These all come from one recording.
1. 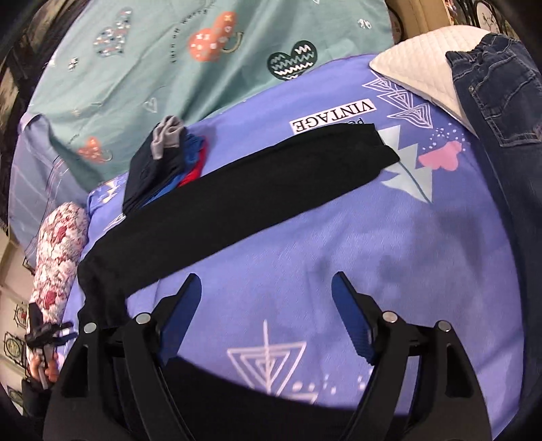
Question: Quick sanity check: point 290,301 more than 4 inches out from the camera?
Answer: Yes

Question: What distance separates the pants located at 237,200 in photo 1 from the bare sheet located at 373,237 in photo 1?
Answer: About 7.9 inches

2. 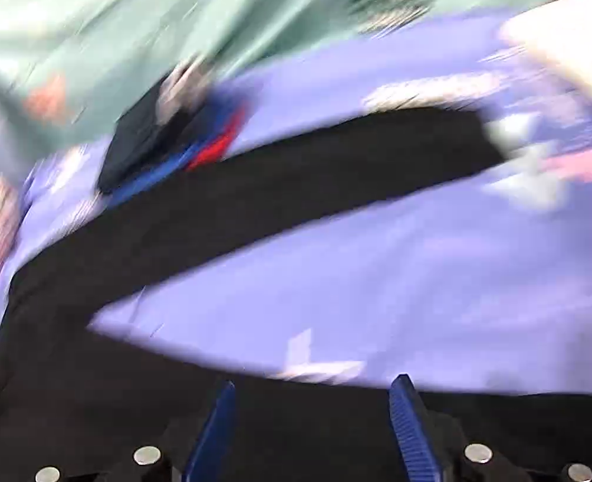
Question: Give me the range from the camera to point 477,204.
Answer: About 11.6 inches

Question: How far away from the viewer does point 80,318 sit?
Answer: About 15.1 inches

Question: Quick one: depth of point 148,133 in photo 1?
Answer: About 21.8 inches

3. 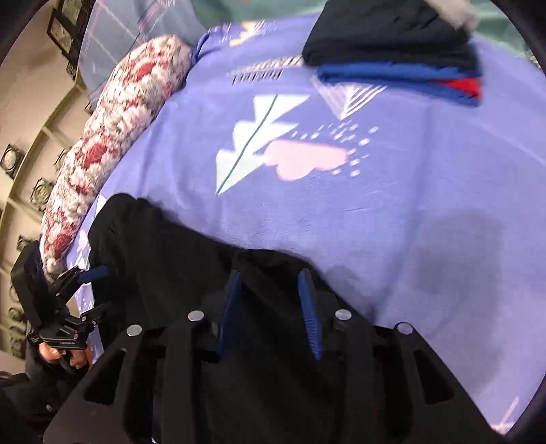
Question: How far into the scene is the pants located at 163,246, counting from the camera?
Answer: About 7.5 inches

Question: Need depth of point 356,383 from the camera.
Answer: About 1.7 inches

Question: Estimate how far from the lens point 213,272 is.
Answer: About 6.4 inches

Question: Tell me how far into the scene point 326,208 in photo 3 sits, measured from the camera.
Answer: About 6.9 inches

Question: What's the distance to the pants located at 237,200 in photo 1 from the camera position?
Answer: About 12.4 inches

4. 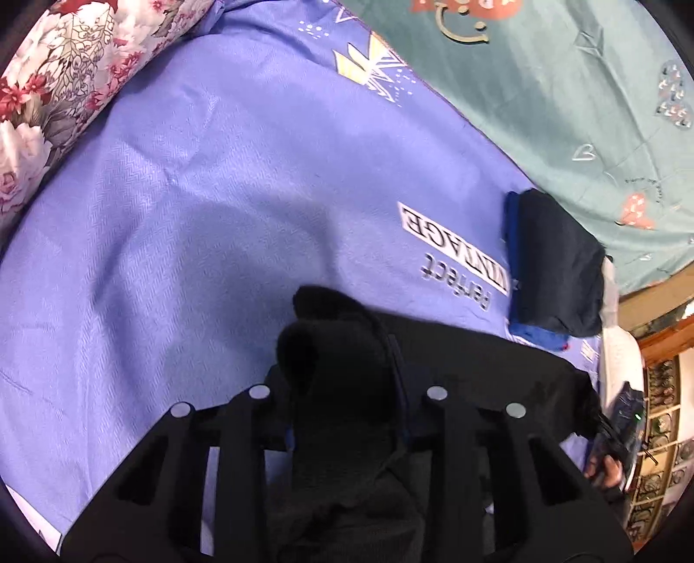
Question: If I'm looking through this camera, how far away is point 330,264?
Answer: About 7.0 inches

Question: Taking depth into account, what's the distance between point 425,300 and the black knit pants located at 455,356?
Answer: About 2.2 inches

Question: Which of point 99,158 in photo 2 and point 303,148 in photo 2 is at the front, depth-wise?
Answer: Point 303,148 in photo 2

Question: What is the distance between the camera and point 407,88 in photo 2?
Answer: About 17.6 inches

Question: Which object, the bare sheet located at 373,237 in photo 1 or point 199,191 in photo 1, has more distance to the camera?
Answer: Point 199,191 in photo 1

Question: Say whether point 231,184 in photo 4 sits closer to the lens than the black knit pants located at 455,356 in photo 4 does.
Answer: Yes

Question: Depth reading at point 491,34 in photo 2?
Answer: About 17.8 inches

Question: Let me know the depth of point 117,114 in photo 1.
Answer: About 18.5 inches

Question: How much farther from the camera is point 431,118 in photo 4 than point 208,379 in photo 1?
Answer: 4.0 inches

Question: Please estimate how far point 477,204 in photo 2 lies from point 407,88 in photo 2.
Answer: About 9.2 inches

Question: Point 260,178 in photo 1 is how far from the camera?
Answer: About 12.6 inches

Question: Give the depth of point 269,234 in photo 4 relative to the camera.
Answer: About 6.5 inches

